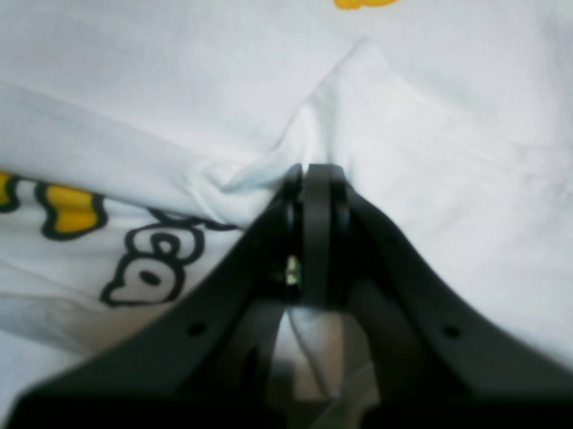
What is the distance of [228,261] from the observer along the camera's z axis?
7.8cm

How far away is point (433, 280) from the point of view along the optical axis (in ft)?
0.222

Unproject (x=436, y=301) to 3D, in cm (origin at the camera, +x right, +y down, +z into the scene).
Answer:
(3.0, 1.7, 6.2)

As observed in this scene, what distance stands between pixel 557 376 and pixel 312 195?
0.217 ft

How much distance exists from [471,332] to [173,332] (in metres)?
0.053

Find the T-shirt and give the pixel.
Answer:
(507, 179)

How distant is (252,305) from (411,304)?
0.032 metres

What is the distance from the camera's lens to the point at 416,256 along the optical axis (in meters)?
0.075

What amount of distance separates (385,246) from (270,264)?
0.093ft

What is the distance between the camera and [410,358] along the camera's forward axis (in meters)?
0.061

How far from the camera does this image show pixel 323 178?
0.102 m

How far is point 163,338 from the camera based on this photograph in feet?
0.196

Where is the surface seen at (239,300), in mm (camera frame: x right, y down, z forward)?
(-9, 17, 67)

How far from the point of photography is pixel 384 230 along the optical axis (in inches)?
3.26

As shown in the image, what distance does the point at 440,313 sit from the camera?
59 millimetres
